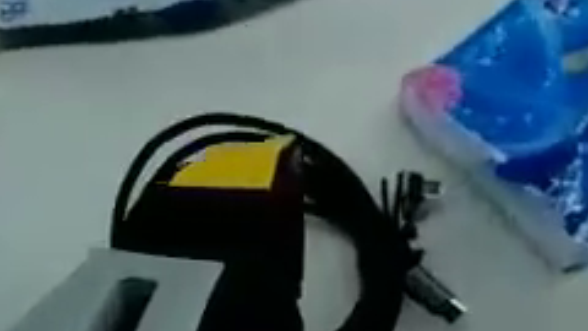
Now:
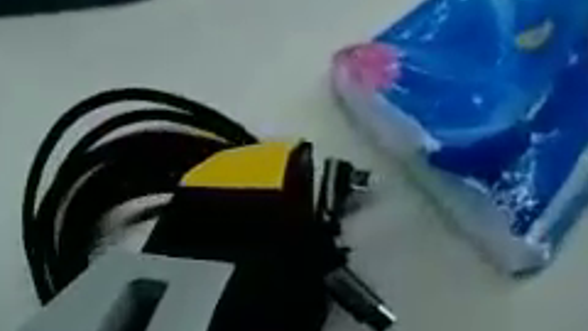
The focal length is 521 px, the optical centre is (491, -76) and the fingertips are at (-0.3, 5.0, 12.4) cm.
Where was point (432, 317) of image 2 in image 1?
[497, 310]
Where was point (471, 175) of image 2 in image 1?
[530, 183]
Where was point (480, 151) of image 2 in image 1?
[532, 162]
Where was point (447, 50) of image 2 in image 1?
[502, 73]
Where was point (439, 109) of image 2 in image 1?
[502, 124]
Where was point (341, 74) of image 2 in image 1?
[409, 96]
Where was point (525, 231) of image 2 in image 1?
[574, 232]
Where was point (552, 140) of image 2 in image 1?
out of view
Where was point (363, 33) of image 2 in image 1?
[426, 57]
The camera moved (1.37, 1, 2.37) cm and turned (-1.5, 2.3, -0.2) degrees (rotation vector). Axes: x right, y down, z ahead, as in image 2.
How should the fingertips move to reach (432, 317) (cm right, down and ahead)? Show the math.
Same point in image 1: (497, 310)
Lens distortion: too large to triangulate
Depth ~ 13.9 cm
Right of the camera ~ -2.0 cm
Down from the camera ~ 13.3 cm
Offset = (right, down, depth) - fingertips = (-2.0, 13.3, 13.9) - (-0.3, 5.0, 12.4) = (-1.7, 8.3, 1.5) cm
Between the fingers? no
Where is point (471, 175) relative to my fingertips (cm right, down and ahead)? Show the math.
Same point in image 1: (530, 183)
Lens distortion: too large to triangulate
Depth ~ 16.1 cm
Right of the camera ~ -0.7 cm
Down from the camera ~ 8.4 cm
Offset = (right, down, depth) - fingertips = (-0.7, 8.4, 16.1) - (-0.3, 5.0, 12.4) = (-0.4, 3.4, 3.7) cm
Between the fingers? no
